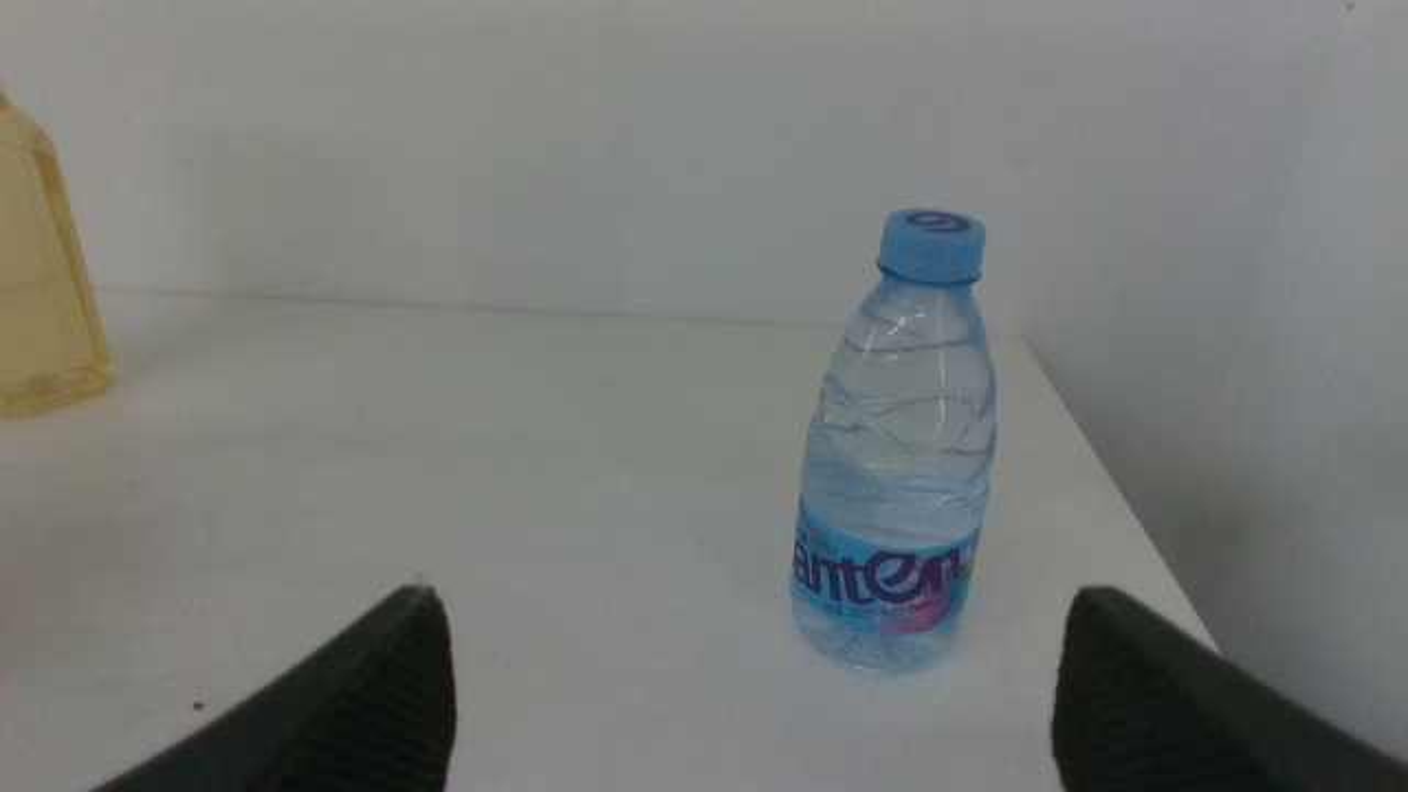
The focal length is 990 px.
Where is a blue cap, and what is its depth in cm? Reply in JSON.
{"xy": [931, 243], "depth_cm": 30.4}
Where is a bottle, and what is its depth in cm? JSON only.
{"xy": [903, 432], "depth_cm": 32.7}
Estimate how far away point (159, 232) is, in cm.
64.2
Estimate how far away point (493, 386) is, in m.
0.56
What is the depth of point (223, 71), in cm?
59.1
